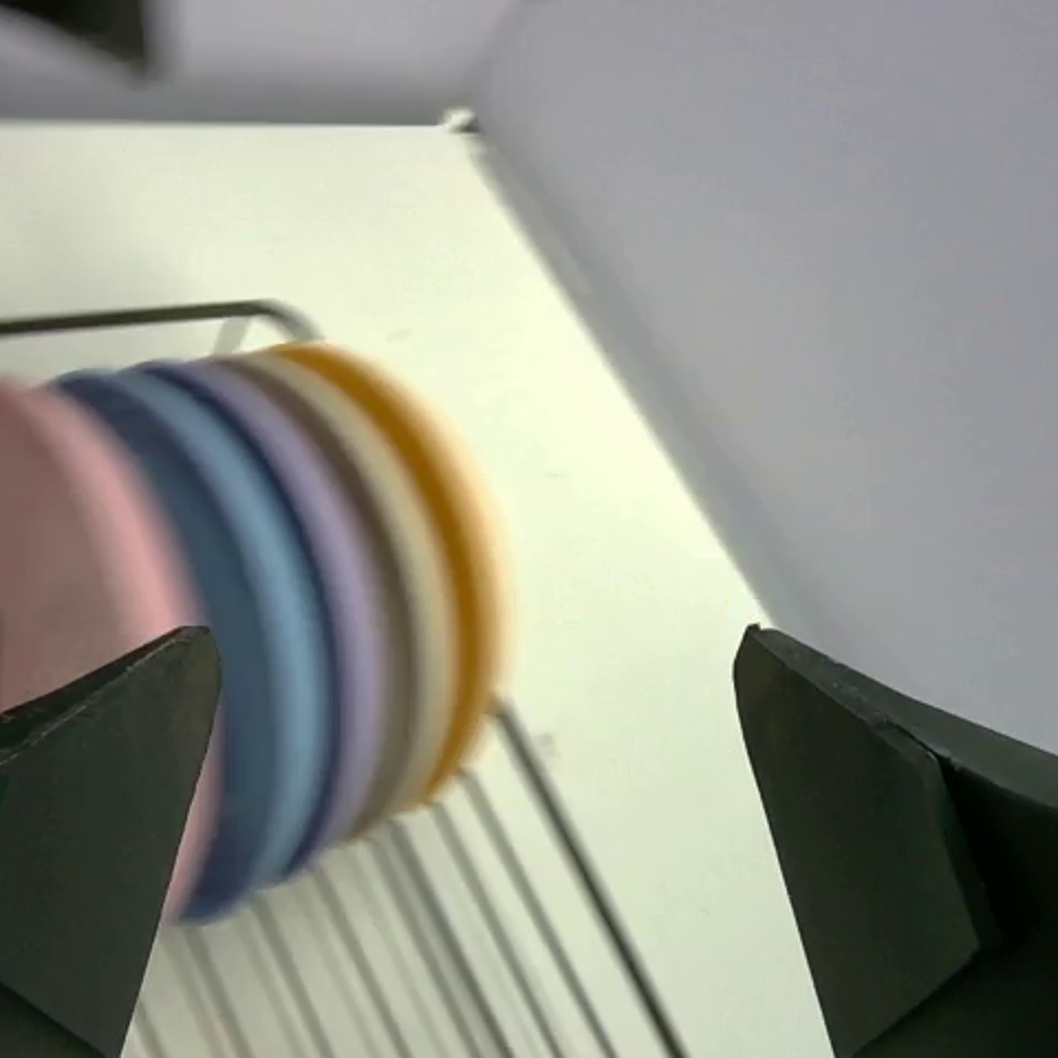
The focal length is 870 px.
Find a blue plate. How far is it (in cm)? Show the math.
Position in the image: (225, 508)
Endpoints: (162, 382), (280, 873)
Apparent span = √((280 − 162)² + (873 − 382)²) = 505 px
True span ≈ 15.5 cm
Depth = focal length × true span ÷ apparent span = 870 × 15.5 ÷ 505 = 26.7 cm
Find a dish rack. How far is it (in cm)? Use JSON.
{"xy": [461, 931], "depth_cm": 43.2}
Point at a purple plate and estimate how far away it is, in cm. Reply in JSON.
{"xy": [329, 523], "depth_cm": 25.5}
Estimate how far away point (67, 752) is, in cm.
9.8
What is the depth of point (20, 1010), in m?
0.088
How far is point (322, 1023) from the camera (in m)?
0.378
